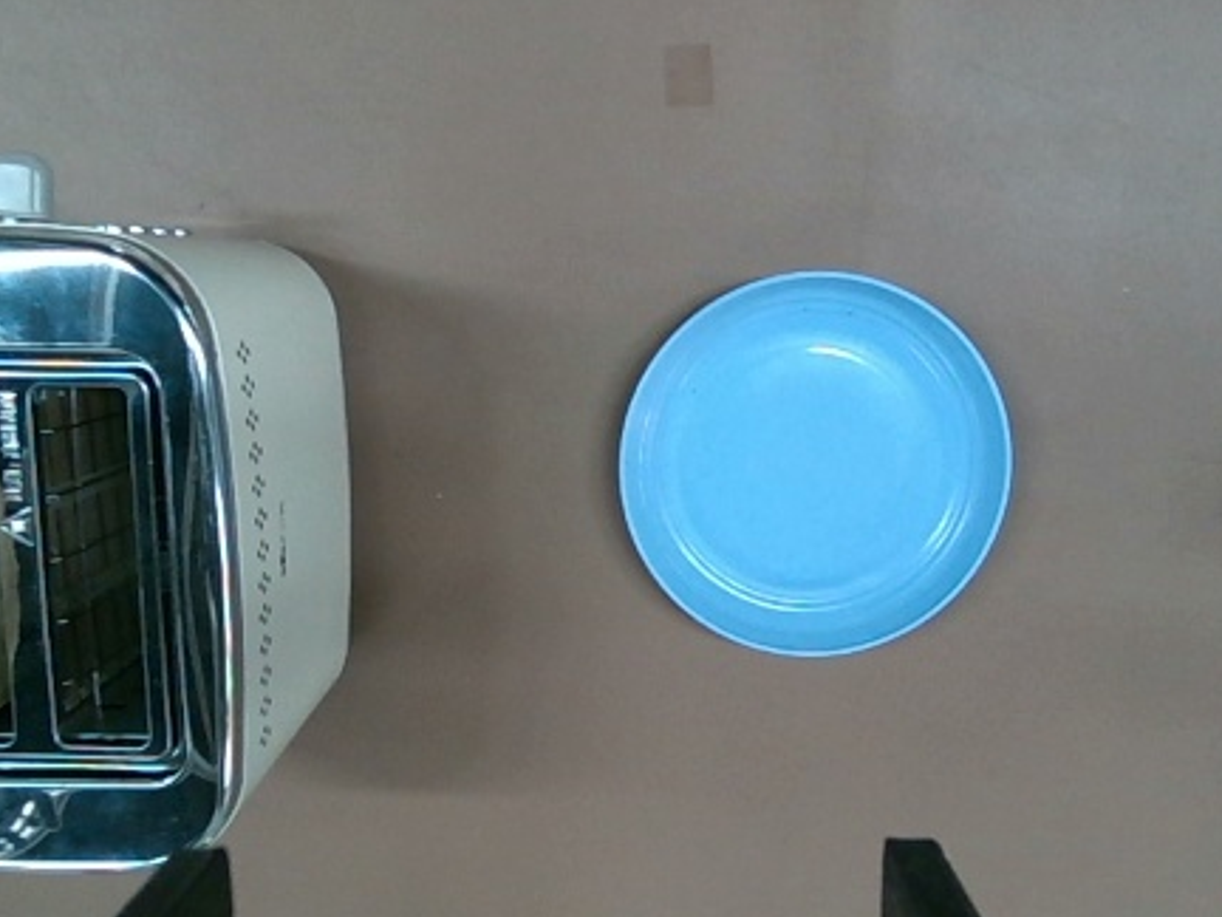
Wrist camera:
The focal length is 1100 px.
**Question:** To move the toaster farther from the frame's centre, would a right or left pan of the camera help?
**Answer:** right

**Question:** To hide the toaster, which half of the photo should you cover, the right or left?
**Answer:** left

